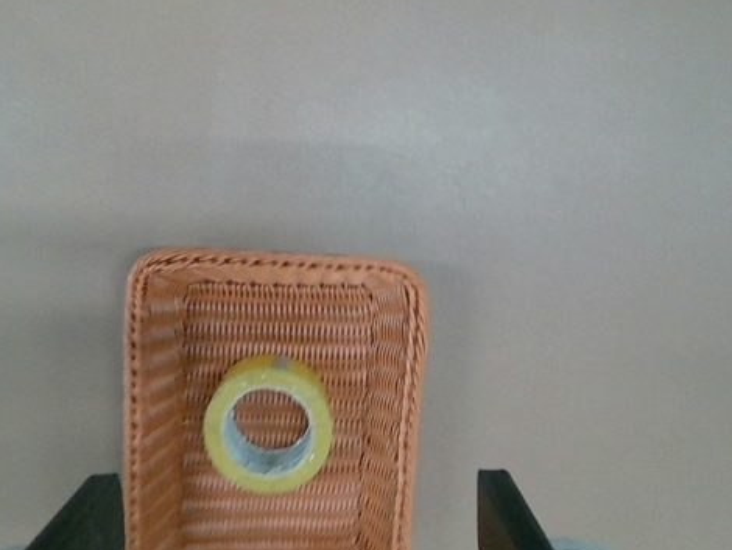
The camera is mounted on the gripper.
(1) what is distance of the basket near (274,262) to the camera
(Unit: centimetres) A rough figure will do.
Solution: It's roughly 49 centimetres from the lens.
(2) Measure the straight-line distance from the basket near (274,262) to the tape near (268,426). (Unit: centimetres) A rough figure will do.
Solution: Straight line: 17 centimetres.
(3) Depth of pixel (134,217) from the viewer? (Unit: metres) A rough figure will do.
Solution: Pixel (134,217) sits about 0.53 metres away.
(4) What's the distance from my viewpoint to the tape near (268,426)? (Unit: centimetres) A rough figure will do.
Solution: Its depth is about 56 centimetres.
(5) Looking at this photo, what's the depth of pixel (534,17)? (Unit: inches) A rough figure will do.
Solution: Maybe 21 inches.
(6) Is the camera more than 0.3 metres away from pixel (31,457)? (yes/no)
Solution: Yes.
